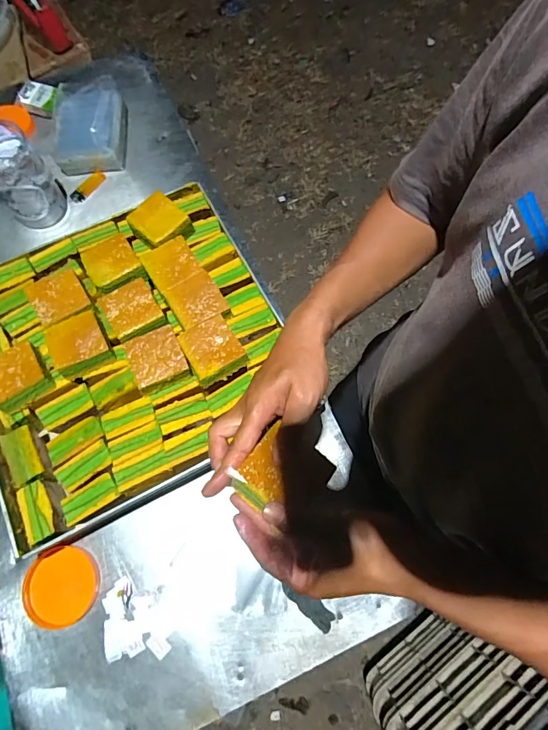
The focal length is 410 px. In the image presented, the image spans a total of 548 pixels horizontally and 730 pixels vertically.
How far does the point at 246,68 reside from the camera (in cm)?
203.3

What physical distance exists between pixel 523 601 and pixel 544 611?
0.015 metres

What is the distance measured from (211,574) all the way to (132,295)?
0.410 m

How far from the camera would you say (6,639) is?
1.774 ft

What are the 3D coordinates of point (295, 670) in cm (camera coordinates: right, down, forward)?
(2.8, 39.1, 52.2)

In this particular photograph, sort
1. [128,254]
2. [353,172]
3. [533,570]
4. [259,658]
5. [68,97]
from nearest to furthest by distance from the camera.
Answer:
[533,570] < [259,658] < [128,254] < [68,97] < [353,172]

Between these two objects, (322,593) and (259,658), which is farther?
(259,658)

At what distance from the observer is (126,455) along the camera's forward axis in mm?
548

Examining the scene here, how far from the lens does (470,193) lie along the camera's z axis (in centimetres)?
27.9

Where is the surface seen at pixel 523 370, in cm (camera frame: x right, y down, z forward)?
(15.9, 0.3, 26.1)

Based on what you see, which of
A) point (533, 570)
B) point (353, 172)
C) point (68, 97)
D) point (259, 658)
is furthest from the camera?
point (353, 172)

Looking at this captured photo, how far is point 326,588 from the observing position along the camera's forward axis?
330mm

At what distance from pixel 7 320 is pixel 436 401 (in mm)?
619

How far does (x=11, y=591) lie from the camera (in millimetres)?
564

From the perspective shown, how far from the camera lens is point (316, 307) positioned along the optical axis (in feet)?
1.249

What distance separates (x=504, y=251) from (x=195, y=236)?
0.512 meters

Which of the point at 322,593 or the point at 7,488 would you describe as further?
the point at 7,488

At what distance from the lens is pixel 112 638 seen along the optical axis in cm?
53.5

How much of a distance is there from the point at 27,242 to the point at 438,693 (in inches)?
45.89

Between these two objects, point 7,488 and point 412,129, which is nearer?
point 7,488

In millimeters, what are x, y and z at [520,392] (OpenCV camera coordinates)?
(162, 18, 268)

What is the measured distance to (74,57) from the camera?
4.217 feet

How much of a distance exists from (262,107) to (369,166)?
0.621 m
